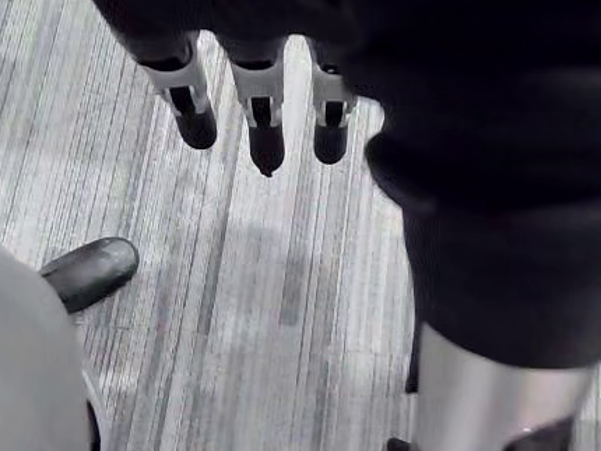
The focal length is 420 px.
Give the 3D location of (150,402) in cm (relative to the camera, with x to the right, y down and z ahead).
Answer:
(-18.9, 22.6, 56.4)

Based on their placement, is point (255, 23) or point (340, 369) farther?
point (340, 369)

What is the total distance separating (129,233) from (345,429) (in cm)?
42.0

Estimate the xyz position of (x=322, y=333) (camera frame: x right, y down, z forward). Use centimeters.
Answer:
(3.4, 16.0, 64.0)

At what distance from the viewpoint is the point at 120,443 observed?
55.2cm

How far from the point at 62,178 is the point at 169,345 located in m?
0.26

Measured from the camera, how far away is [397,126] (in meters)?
0.07

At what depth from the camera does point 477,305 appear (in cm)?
7.2

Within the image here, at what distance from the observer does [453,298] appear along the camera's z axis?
0.07 metres

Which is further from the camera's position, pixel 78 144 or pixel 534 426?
pixel 78 144

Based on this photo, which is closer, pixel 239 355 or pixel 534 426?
pixel 534 426

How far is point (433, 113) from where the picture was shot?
0.209 feet

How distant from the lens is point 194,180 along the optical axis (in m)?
0.61

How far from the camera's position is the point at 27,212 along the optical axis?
1.797ft

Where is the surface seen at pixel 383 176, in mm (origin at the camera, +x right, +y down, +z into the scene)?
(15, -9, 76)

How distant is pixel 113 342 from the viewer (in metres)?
0.56

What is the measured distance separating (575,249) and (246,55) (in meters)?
0.10

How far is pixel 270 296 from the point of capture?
0.62 m

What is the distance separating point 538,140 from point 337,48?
0.04 metres

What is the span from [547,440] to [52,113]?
0.64 metres

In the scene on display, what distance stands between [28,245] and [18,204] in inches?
2.05
